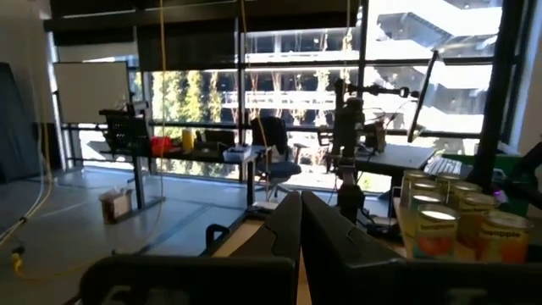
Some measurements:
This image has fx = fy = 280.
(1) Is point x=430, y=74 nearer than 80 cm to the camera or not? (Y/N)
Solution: N
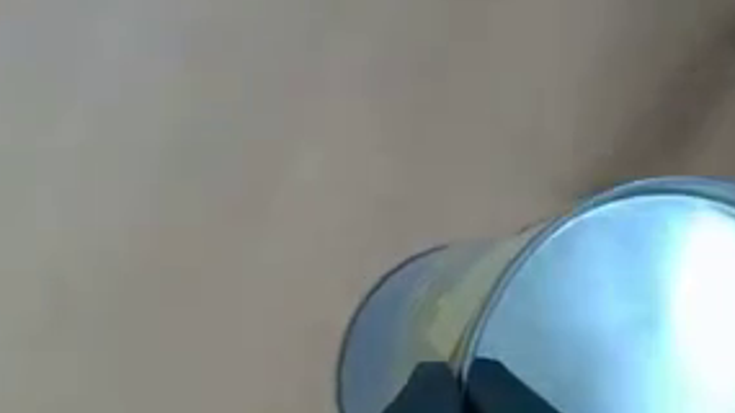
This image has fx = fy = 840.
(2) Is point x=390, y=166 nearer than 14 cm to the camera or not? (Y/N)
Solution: N
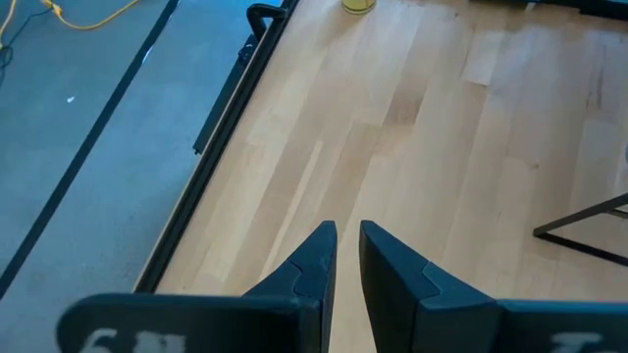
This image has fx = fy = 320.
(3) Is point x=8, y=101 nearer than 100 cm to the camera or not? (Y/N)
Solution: N
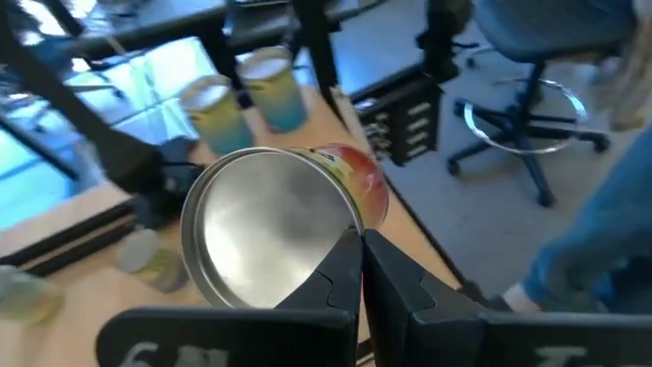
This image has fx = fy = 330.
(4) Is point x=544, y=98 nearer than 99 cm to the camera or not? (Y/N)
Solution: N
